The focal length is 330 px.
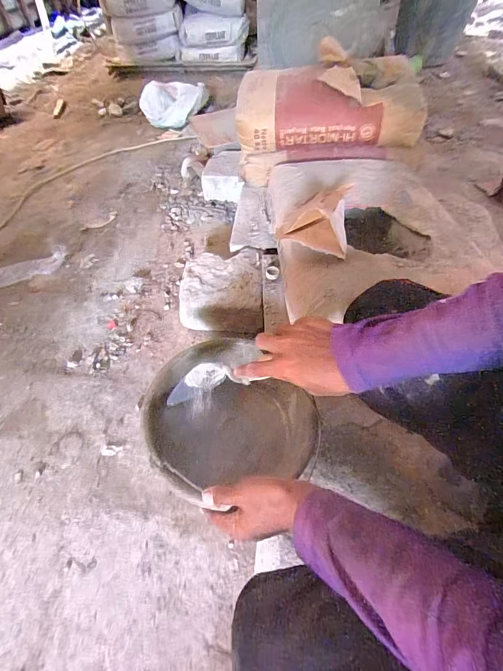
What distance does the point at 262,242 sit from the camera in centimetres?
83.7

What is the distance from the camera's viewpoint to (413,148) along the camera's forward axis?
34.89 inches

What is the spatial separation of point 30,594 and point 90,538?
0.10m

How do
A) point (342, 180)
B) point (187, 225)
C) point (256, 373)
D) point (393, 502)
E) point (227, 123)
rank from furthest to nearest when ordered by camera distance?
point (227, 123) > point (187, 225) > point (342, 180) > point (393, 502) > point (256, 373)

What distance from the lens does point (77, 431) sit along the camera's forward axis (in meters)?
0.66

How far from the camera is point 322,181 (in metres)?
0.74

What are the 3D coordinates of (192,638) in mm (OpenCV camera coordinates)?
(-85, 422, 494)

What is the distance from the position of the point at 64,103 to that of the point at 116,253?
152.1 centimetres

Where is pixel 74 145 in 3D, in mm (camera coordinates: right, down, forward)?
(-791, -853, 1384)

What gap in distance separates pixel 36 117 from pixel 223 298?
1.78 metres

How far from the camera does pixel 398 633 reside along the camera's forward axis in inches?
11.10

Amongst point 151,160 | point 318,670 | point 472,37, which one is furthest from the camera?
point 472,37

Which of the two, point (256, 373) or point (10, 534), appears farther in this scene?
point (10, 534)

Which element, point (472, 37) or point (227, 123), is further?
point (472, 37)

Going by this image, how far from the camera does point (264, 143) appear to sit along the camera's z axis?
34.96 inches

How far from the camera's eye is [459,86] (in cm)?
152.6

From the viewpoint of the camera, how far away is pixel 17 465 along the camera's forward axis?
2.025 feet

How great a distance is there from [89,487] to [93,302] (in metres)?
0.46

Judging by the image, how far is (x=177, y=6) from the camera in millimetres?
1657

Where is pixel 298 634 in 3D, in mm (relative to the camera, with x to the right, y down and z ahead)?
(39, 256, 309)

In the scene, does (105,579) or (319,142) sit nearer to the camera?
(105,579)

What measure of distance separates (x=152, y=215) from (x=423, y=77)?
167.7cm

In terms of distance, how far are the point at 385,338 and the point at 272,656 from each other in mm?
303
